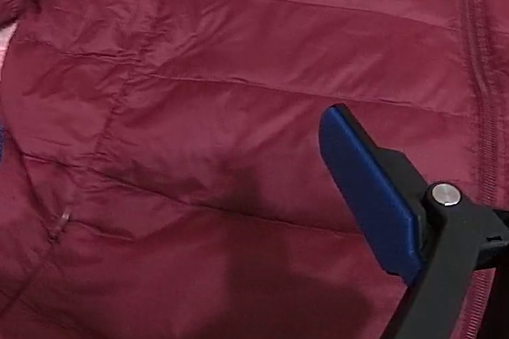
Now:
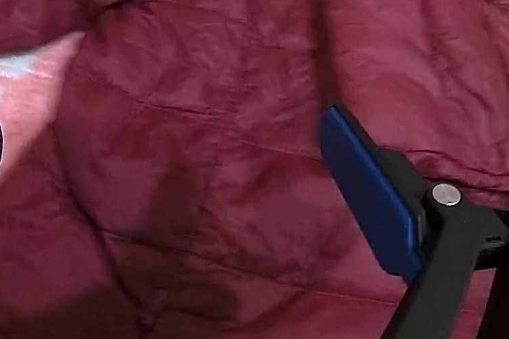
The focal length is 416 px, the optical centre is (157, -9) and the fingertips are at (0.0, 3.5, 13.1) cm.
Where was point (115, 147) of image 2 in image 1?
[37, 88]
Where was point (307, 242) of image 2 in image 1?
[207, 161]
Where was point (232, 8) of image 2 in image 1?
out of view
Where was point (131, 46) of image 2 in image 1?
[60, 11]
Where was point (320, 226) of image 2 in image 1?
[221, 144]
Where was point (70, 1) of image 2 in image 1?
out of view
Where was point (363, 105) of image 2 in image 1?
[274, 32]
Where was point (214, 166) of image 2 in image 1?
[120, 96]
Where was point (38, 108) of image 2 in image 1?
out of view
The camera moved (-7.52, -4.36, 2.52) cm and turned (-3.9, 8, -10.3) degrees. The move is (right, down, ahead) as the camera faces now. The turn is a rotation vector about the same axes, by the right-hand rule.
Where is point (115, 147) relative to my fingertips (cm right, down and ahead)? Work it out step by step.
In image 1: (37, 88)
Lens distortion: small
Without the rotation = (37, 88) rotated by (3.9, -8, 10.3) degrees = (-41, 34)
Shift in x = -41 - 115 = -156 px
Pixels from centre = -41 - 157 = -198 px
Depth = (focal length × move right - pixels from centre × move ahead) / shift = (416 × (-7.52) - (-198) × 2.52) / (-156) = (-3128.32 - (-498.96)) / (-156) = -2629.36 / (-156) = 16.9 cm
Right of the camera ≈ -1.8 cm
Down from the camera ≈ 6.7 cm
Offset = (right, down, depth) - fingertips = (-1.8, 6.7, 16.9) - (0.0, 3.5, 13.1) = (-1.8, 3.2, 3.8) cm
Is that point where the fingertips would close? no
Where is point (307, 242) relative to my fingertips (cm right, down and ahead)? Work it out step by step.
In image 1: (207, 161)
Lens distortion: too large to triangulate
Depth by eye ≈ 13.8 cm
Right of the camera ≈ 6.1 cm
Down from the camera ≈ 10.2 cm
Offset = (right, down, depth) - fingertips = (6.1, 10.2, 13.8) - (0.0, 3.5, 13.1) = (6.1, 6.7, 0.7) cm
Is that point where the fingertips would close? no
